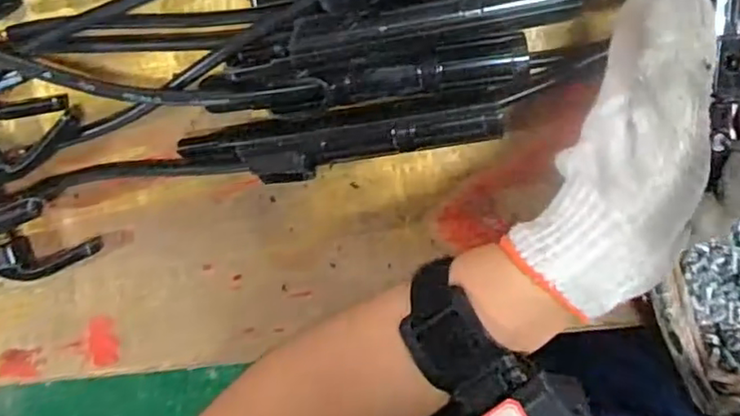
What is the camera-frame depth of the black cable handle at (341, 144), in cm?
37.7
